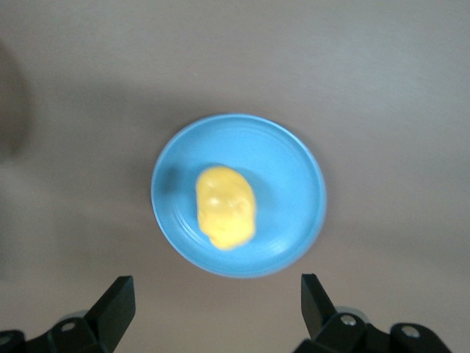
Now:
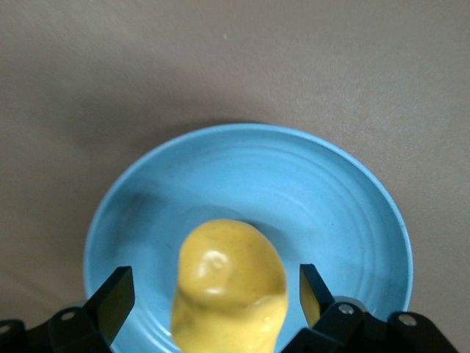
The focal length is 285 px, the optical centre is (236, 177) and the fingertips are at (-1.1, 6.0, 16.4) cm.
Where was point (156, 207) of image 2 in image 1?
[182, 170]
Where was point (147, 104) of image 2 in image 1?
[164, 116]
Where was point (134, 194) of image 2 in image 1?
[169, 166]
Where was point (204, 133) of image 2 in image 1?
[197, 125]
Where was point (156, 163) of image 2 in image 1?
[176, 147]
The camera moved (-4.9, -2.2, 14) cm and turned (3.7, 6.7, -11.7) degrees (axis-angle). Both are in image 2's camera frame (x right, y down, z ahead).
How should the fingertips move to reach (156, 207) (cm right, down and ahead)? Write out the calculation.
Match in image 1: (182, 170)
Lens distortion: small
Corrected for the turn = (182, 170) rotated by (-3.7, -6.7, 11.7) degrees = (148, 174)
Parallax in y = 174 − 207 = -33 px
Pixels from centre = 174 − 177 = -3 px
Depth = (focal length × move down − pixels from centre × move ahead) / parallax = (285 × (-2.2) − (-3) × 14) / (-33) = (-627 − (-42)) / (-33) = -585 / (-33) = 17.7 cm
Right of the camera = (x − centre x) × depth / focal length = (156 − 236) × 17.7 / 285 = -5.0 cm
Down from the camera = (y − centre y) × depth / focal length = (207 − 177) × 17.7 / 285 = 1.9 cm
From the fingertips = (right, down, depth) − fingertips = (-5.0, 1.9, 17.7) − (-1.1, 6.0, 16.4) = (-3.9, -4.1, 1.3) cm
Between the fingers? no
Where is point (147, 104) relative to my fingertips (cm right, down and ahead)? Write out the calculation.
Match in image 1: (164, 116)
Lens distortion: small, but the shift is too small to rely on once the turn is undone
Estimated depth ≈ 17.4 cm
Right of the camera = (x − centre x) × depth / focal length = (147 − 236) × 17.4 / 285 = -5.4 cm
Down from the camera = (y − centre y) × depth / focal length = (104 − 177) × 17.4 / 285 = -4.5 cm
From the fingertips = (right, down, depth) − fingertips = (-5.4, -4.5, 17.4) − (-1.1, 6.0, 16.4) = (-4.3, -10.5, 1.0) cm
Between the fingers? no
